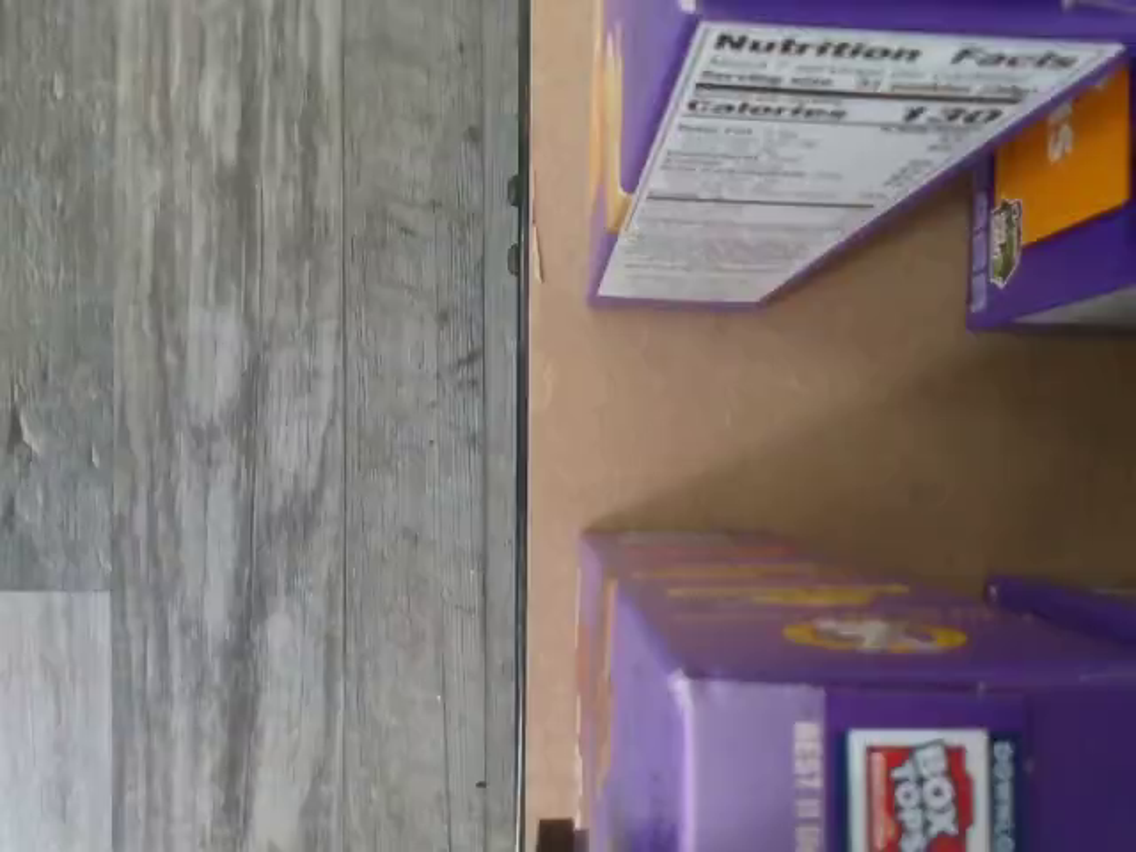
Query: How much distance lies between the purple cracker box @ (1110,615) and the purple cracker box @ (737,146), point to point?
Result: Around 153 mm
